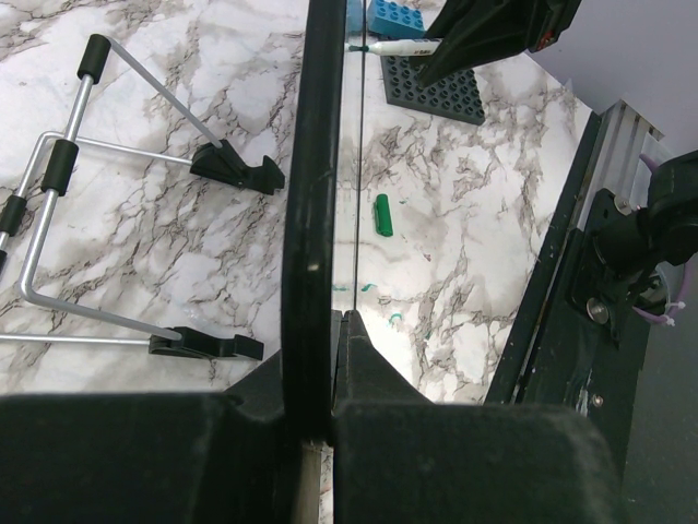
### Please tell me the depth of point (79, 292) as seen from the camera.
28.7 centimeters

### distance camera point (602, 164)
57.9 centimeters

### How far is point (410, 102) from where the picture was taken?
47.4 centimeters

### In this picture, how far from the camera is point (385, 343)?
35.9 centimeters

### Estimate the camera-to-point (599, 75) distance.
65.0 centimeters

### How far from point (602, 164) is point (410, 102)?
30.1 centimeters

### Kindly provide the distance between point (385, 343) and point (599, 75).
57.9 centimeters

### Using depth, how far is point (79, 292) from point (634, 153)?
71.0 centimeters

